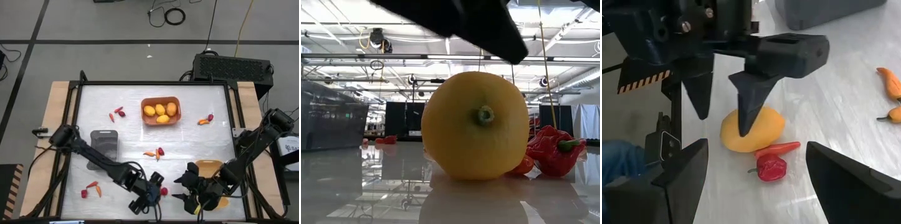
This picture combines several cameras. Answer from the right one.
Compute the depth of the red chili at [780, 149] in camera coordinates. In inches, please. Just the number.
9.9

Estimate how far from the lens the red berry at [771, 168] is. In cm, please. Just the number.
22.9

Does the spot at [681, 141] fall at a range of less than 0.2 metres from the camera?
No

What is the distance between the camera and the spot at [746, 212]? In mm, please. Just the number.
233

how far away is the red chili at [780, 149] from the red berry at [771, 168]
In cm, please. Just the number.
3.1

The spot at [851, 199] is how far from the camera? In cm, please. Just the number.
7.2

